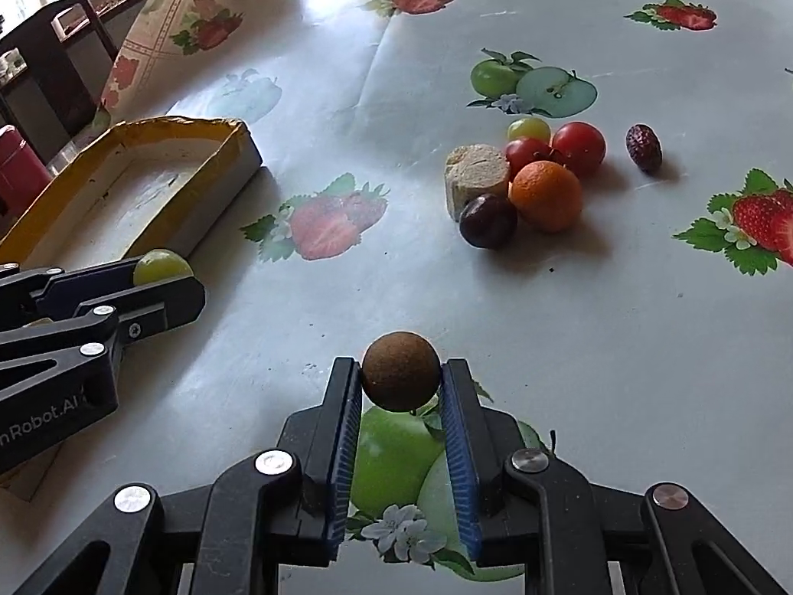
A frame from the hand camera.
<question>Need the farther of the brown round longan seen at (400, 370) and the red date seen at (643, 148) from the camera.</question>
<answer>red date</answer>
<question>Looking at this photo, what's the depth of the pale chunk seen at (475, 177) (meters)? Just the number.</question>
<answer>0.233</answer>
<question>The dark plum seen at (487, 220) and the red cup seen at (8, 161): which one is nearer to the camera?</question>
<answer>dark plum</answer>
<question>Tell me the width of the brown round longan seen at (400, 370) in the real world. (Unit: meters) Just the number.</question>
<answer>0.020</answer>
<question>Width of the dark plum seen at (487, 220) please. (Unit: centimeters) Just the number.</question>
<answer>2.8</answer>
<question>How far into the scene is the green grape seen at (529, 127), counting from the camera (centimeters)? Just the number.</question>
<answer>25.9</answer>
